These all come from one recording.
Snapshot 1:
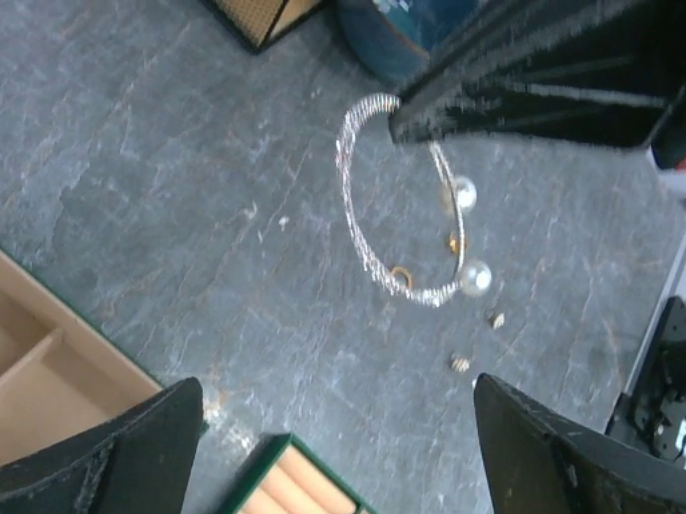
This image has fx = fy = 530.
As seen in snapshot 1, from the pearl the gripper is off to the left.
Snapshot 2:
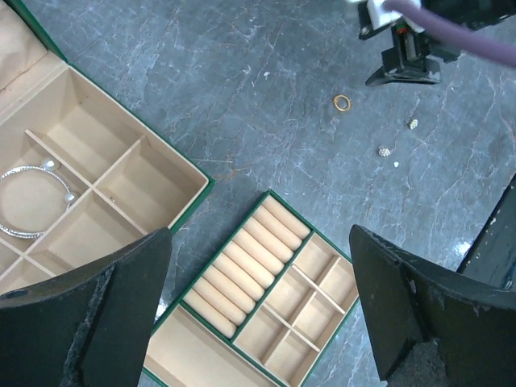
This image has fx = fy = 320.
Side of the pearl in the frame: left.
